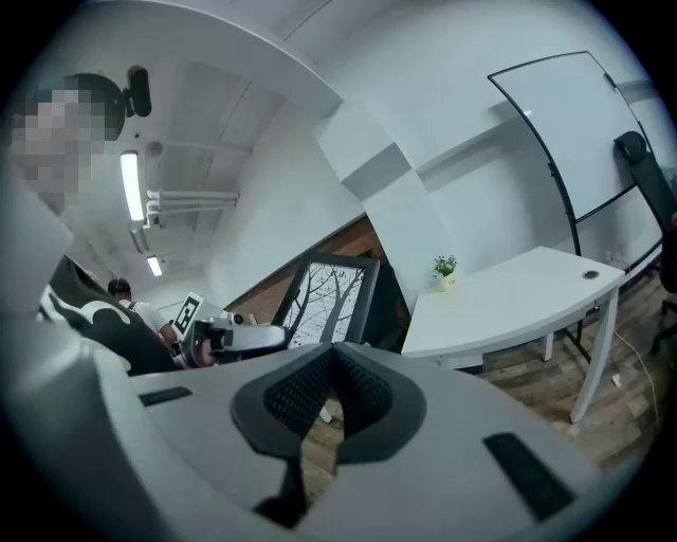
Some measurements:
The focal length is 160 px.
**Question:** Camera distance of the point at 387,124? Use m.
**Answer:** approximately 0.780 m

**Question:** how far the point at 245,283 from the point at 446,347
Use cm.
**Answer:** approximately 292.2 cm

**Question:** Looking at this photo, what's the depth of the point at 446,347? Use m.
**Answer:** approximately 0.396 m

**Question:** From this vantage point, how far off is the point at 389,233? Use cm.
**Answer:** approximately 102.1 cm

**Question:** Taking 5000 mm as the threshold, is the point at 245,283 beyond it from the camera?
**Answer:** no

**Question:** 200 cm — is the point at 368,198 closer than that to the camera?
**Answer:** yes

